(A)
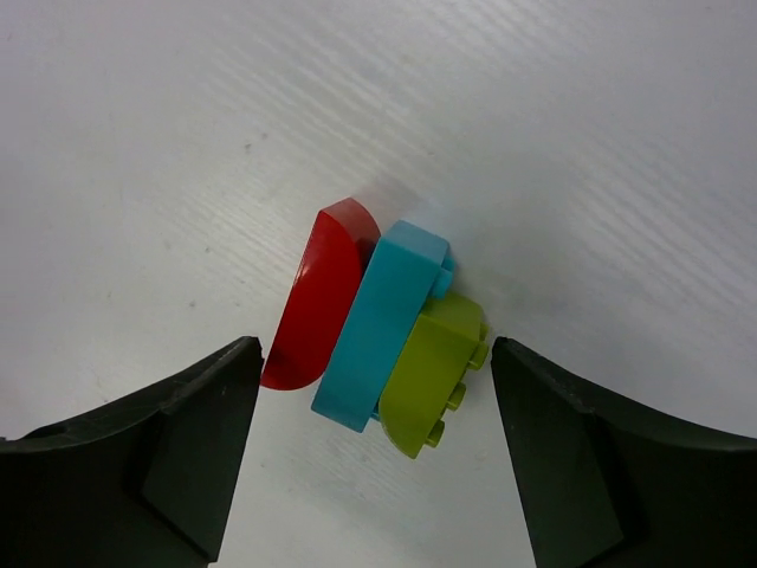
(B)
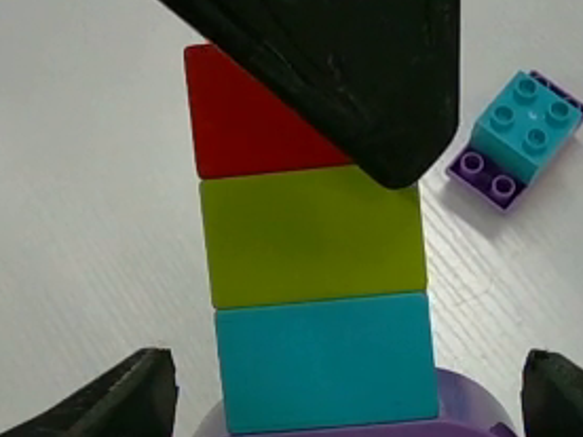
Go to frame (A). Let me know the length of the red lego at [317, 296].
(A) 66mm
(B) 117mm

A

